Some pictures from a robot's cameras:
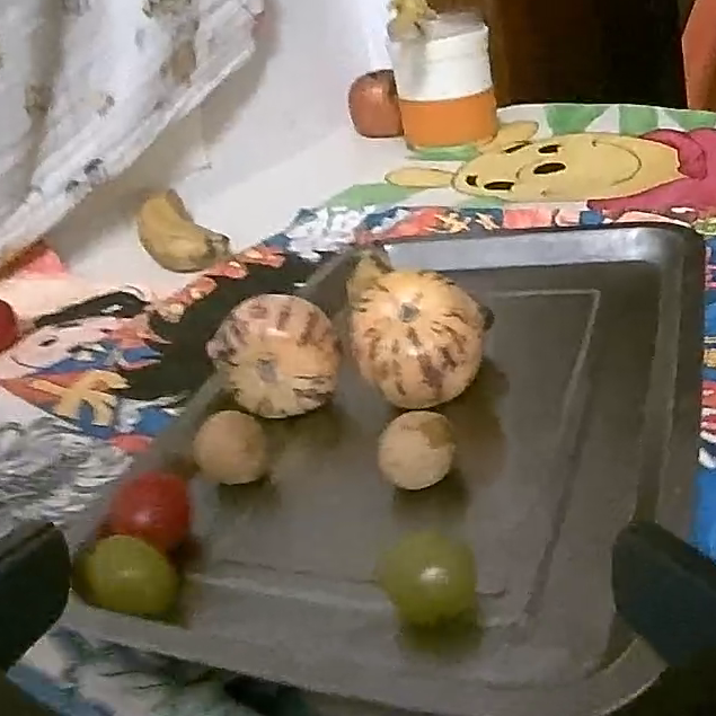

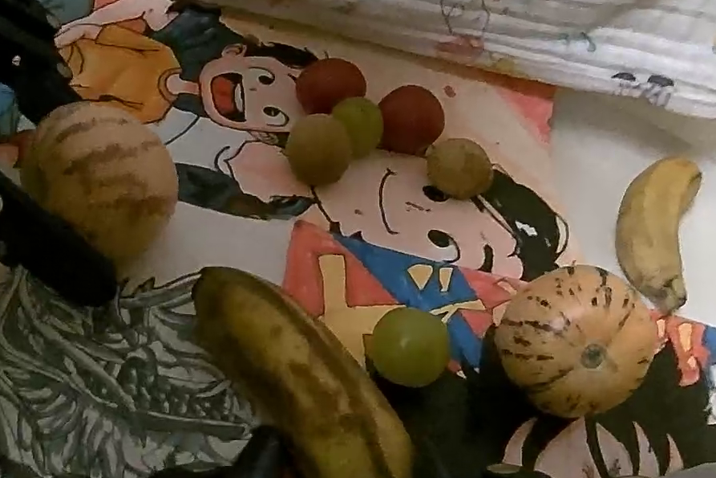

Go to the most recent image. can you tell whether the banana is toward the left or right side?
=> right
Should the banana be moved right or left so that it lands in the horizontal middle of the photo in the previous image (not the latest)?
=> right
